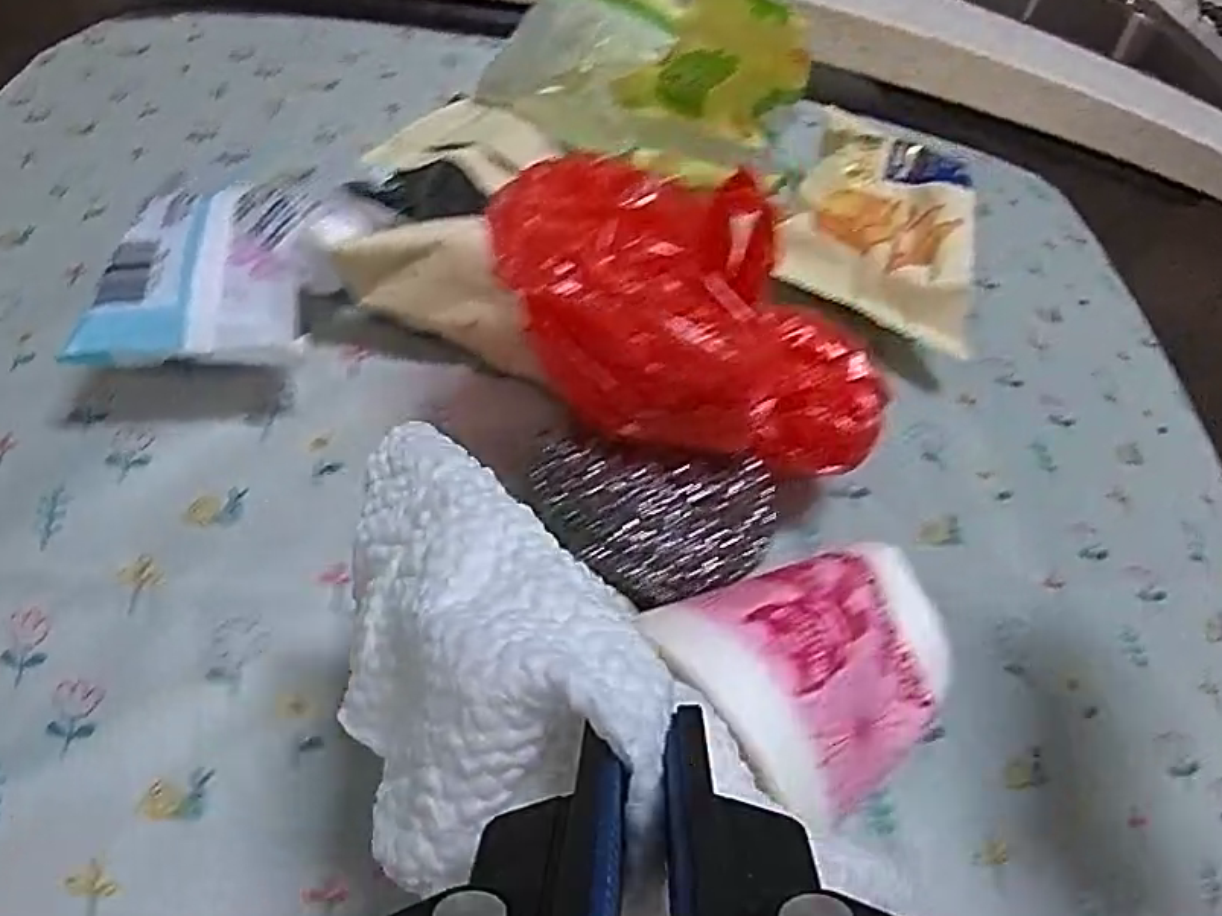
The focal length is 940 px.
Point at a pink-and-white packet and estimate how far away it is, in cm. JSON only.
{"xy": [833, 674], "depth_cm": 23.4}
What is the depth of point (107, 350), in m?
0.260
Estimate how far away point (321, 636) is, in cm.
25.9
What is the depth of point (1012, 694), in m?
0.298
